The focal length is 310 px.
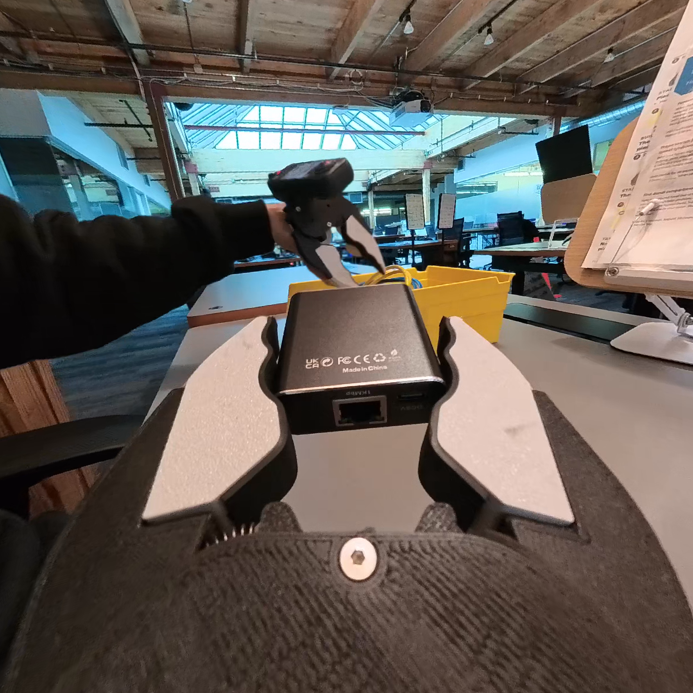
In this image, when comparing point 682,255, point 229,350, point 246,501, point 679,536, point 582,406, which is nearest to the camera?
point 246,501

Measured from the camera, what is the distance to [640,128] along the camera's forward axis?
377 millimetres

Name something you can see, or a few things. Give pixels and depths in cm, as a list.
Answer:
- grey table (616, 419): 26.7 cm
- black switch (354, 336): 11.6 cm

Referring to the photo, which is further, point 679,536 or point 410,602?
point 679,536

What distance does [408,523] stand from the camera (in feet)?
0.637

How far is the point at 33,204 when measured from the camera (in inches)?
169.11

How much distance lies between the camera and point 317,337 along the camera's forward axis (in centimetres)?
11.7

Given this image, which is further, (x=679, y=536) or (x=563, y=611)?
(x=679, y=536)

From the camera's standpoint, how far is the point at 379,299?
135 millimetres

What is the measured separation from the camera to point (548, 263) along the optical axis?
1882mm

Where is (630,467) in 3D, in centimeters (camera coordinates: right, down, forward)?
(20.0, 8.4, 21.6)

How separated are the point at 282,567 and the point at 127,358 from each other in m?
3.586

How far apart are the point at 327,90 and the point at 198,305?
543.8 cm

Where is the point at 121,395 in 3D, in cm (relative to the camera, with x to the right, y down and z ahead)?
(-152.5, 33.0, 221.8)

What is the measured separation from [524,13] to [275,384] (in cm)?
624.5

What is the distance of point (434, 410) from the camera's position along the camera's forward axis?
82 millimetres

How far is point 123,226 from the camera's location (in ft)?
1.199

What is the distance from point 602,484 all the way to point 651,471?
8.76 inches
